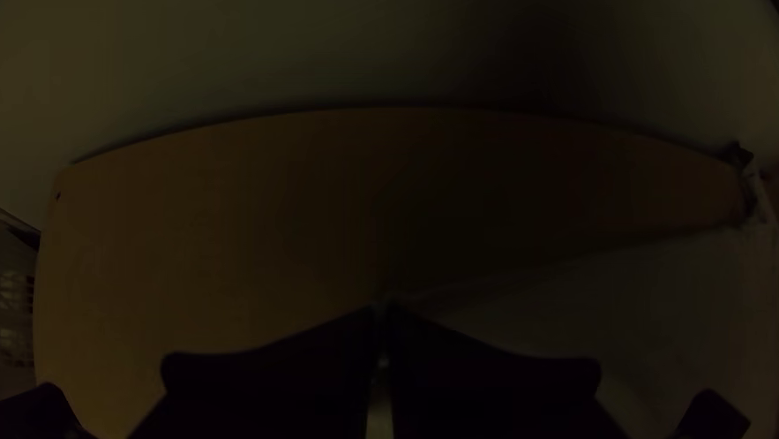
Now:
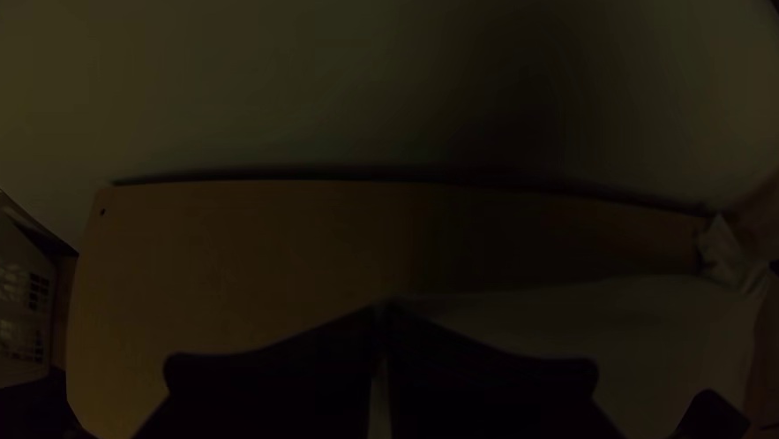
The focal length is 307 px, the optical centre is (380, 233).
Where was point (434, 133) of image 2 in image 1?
[439, 35]
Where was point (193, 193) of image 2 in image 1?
[138, 156]
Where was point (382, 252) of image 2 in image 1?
[373, 202]
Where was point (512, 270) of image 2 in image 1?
[566, 224]
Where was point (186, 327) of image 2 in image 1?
[127, 324]
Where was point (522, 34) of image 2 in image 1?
out of view
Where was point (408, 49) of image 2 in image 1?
out of view
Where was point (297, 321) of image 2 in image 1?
[251, 314]
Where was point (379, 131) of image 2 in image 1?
[360, 35]
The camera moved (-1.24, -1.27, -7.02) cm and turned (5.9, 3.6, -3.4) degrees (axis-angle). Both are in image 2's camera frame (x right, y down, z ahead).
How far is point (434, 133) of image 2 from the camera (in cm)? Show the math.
Same point in image 1: (439, 35)
Lens distortion: too large to triangulate
Depth: about 21.0 cm
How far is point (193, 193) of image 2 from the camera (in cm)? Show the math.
Same point in image 1: (138, 156)
Lens distortion: too large to triangulate
Depth: about 21.2 cm
